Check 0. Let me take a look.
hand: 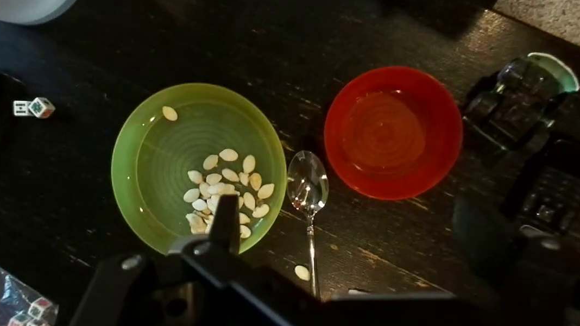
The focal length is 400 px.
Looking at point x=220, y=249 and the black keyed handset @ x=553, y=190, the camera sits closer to point x=220, y=249.
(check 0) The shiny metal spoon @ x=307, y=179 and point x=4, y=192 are 35.5 centimetres apart.
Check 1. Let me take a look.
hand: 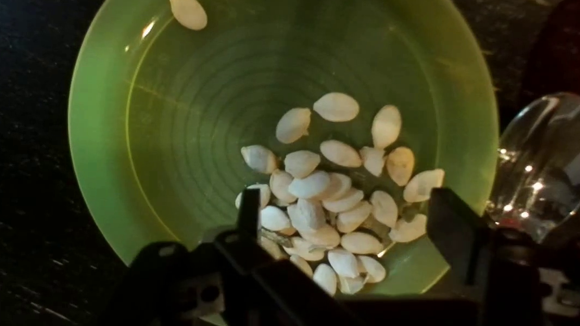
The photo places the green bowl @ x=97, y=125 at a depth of 18.9 centimetres.
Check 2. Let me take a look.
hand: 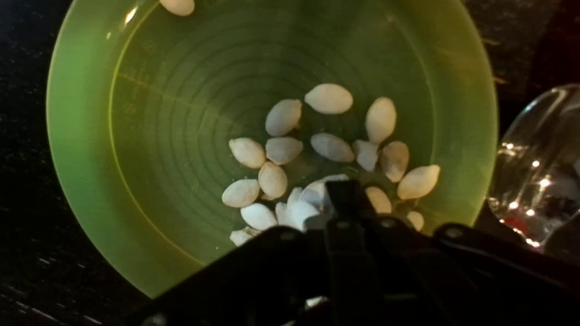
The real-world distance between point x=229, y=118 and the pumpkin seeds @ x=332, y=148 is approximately 4.9 centimetres.
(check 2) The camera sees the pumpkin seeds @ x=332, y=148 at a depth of 17.5 centimetres.
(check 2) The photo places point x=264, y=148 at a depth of 18.2 centimetres.
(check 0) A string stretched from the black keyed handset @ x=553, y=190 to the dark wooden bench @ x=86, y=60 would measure 48.7 centimetres.
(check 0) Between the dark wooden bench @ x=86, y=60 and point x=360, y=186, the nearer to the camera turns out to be point x=360, y=186.
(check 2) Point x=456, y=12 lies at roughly 15.7 centimetres from the camera.
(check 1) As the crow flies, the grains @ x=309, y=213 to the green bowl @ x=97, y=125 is 11.0 centimetres.
